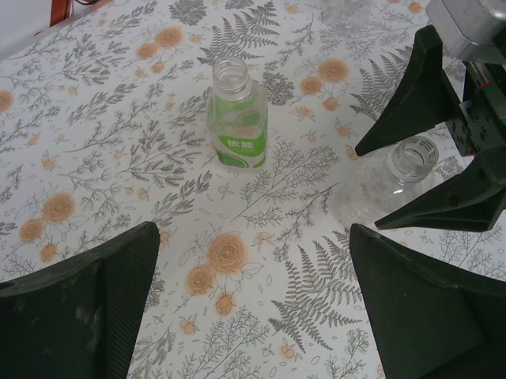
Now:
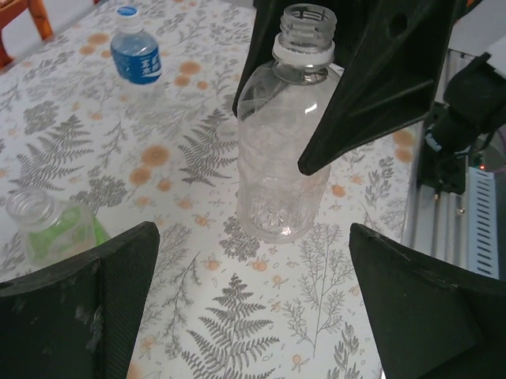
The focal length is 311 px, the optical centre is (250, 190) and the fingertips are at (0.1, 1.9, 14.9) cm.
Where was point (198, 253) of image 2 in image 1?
[336, 183]
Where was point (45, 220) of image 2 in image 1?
[234, 94]
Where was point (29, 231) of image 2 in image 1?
[217, 96]
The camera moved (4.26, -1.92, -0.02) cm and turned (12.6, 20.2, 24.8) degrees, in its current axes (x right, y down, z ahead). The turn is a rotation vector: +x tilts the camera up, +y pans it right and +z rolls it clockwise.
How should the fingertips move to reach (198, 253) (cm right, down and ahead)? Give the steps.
In image 1: (336, 183)
Lens distortion: small
With the camera's turn undone = (336, 183) rotated by (-12.6, -20.2, -24.8) degrees = (232, 238)
Parallax in x = 232 - 198 = 34 px
Pixels from centre = 232 - 250 = -18 px
Depth = (focal length * move right - pixels from centre * move ahead) / parallax = (311 * 4.26 - (-18) * (-0.02)) / 34 = (1324.86 - 0.36) / 34 = 1324.5 / 34 = 39.0 cm
Right of the camera = (x - centre x) * depth / focal length = (198 - 250) * 39.0 / 311 = -6.5 cm
Down from the camera = (y - centre y) * depth / focal length = (253 - 190) * 39.0 / 311 = 7.9 cm
From the fingertips = (right, down, depth) - fingertips = (-6.5, 7.9, 39.0) - (0.1, 1.9, 14.9) = (-6.6, 6.0, 24.1) cm
Between the fingers? no
